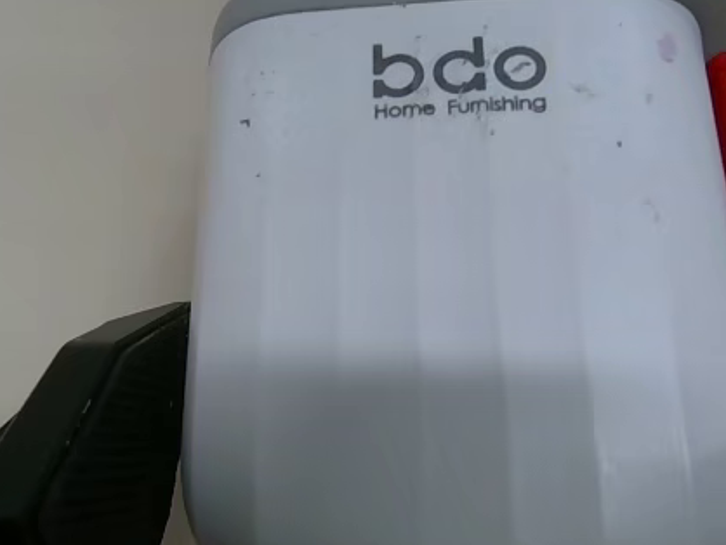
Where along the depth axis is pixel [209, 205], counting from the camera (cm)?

The camera is 8.0 centimetres from pixel [209, 205].

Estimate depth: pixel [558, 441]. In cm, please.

6.2 centimetres from the camera.

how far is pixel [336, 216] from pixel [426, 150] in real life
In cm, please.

It comes to 1.2 centimetres.

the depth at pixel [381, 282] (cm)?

6.8 centimetres or so.

